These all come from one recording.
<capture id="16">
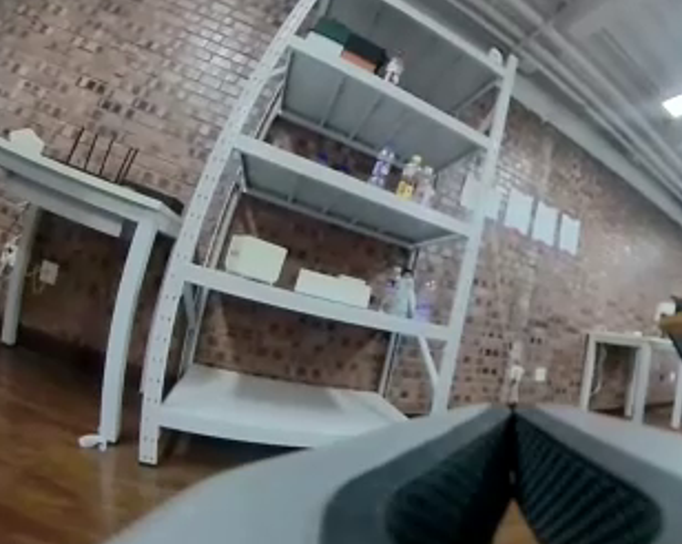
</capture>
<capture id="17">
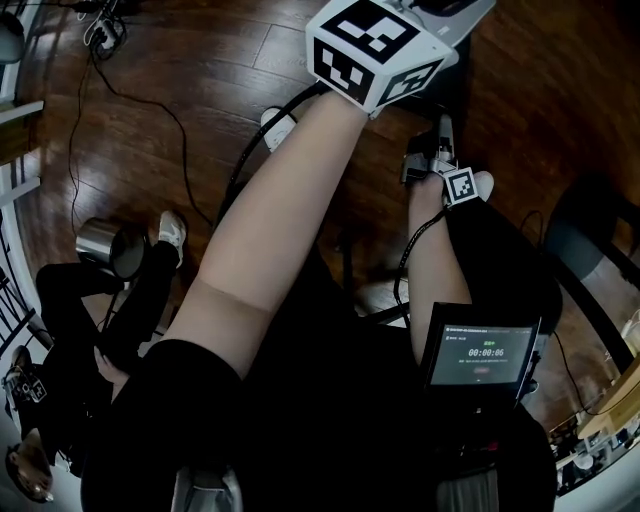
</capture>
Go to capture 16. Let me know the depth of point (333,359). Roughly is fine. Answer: 1.7 m
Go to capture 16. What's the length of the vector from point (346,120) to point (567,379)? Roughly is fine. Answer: 2.2 m
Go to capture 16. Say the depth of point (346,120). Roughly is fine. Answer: 1.5 m
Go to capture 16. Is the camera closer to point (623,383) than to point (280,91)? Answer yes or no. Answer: no
